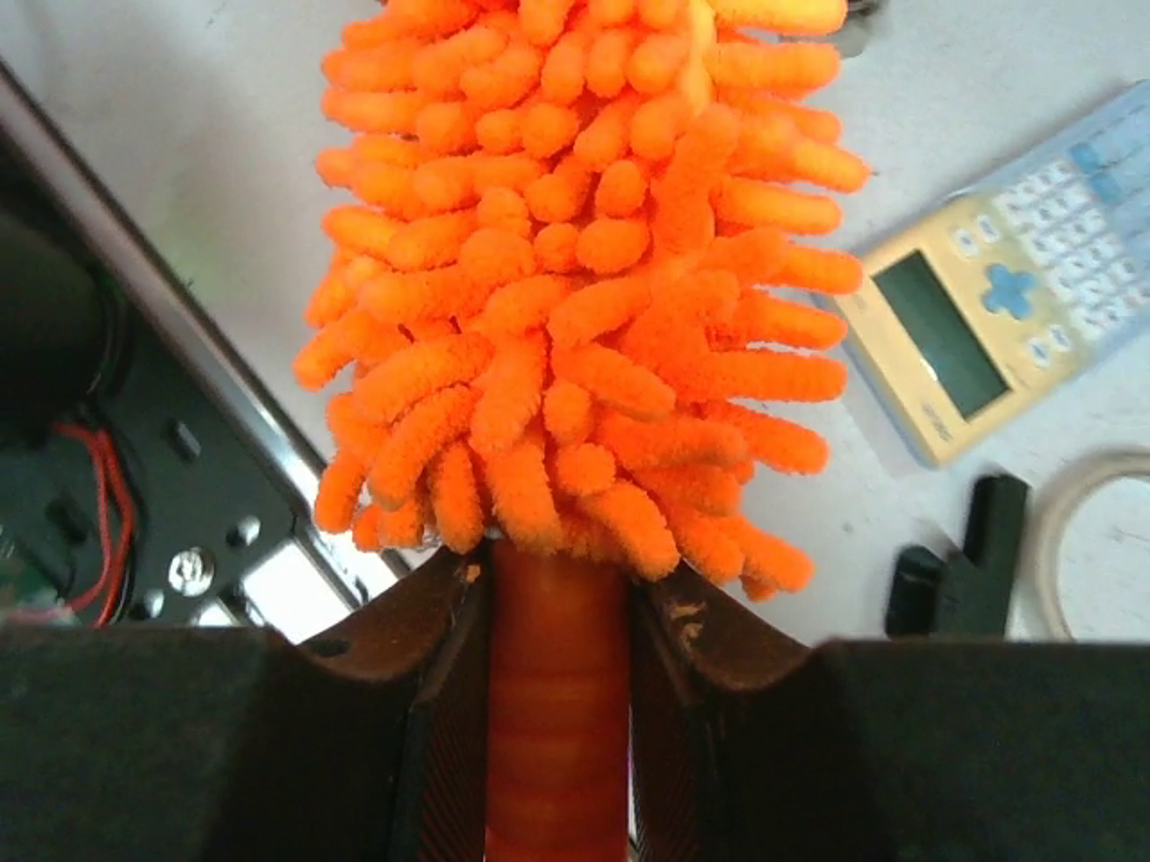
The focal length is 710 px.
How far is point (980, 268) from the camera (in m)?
0.253
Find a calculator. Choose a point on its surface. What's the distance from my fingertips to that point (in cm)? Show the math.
Where the fingertips would meet: pixel (565, 521), depth ≈ 14.9 cm
Calculator: pixel (1012, 288), depth ≈ 25.2 cm
Forward = object depth - fingertip depth = 25.2 - 14.9 = 10.3 cm
Right of the fingertips ≈ 15.9 cm
Down from the fingertips ≈ -7.1 cm
Distance = √(forward² + right² + down²) = √(10.3² + 15.9² + (-7.1)²) = 20.2 cm
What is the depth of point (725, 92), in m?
0.110
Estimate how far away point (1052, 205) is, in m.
0.259
